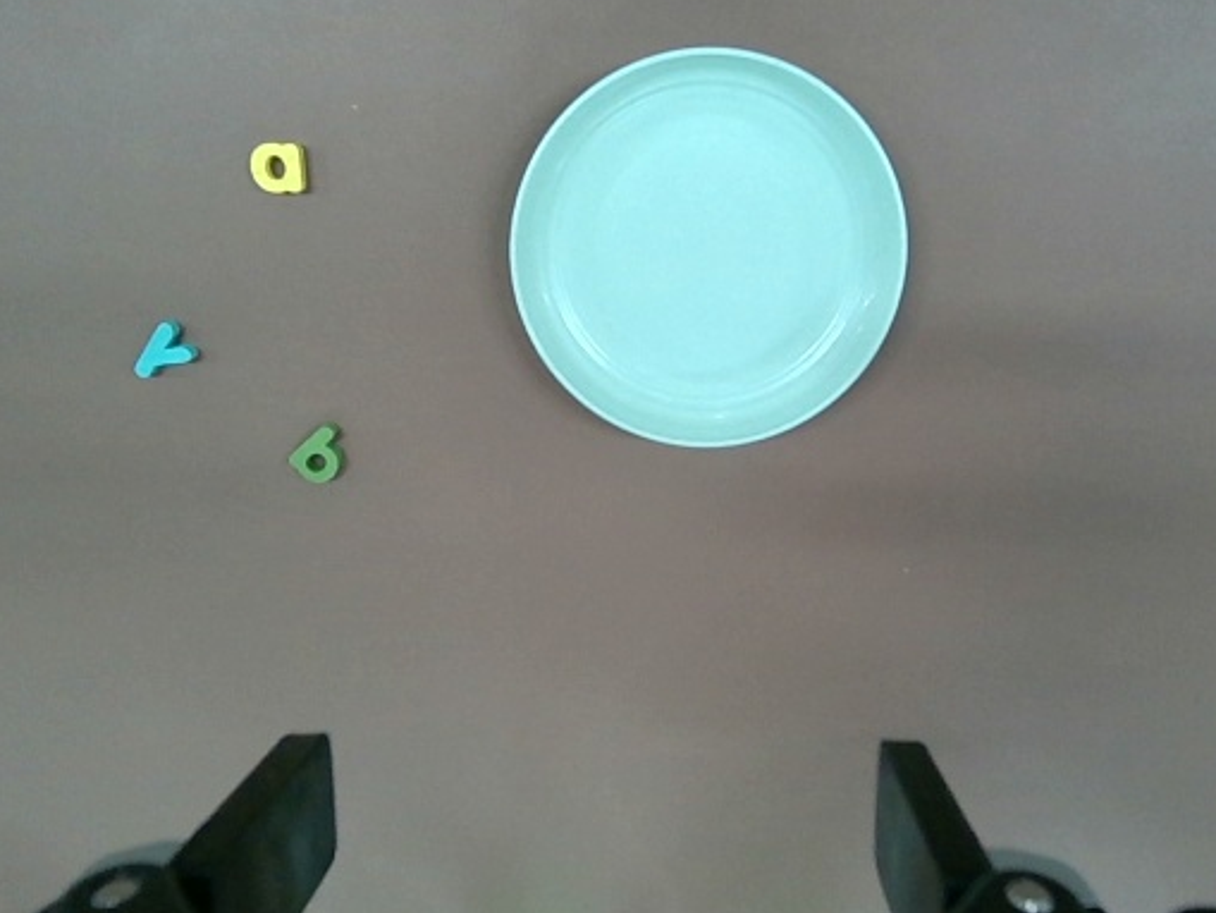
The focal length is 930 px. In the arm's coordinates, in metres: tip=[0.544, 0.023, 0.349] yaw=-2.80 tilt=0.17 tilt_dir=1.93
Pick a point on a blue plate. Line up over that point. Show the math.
Blue plate: pixel (708, 235)
Going straight down, the gripper lands at: (645, 351)
Offset right in the picture ≈ 0.033 m
Offset up in the picture ≈ 0.060 m
Picture right, in the arm's axes = (cos(yaw), sin(yaw)) = (cos(-2.80), sin(-2.80)) = (-0.942, -0.335)
Picture up, in the arm's axes = (-sin(yaw), cos(yaw)) = (0.335, -0.942)
Move = offset right × picture right + offset up × picture up = 0.033 × (-0.942, -0.335) + 0.060 × (0.335, -0.942) = (-0.011, -0.068) m
Goal = tip + move = (0.544, 0.023) + (-0.011, -0.068) = (0.533, -0.045) m
Length of the move = √((-0.011)² + (-0.068)²) = 0.069 m
Lined up before the move (within 0.02 m)? 0.069 ≥ 0.02, so no
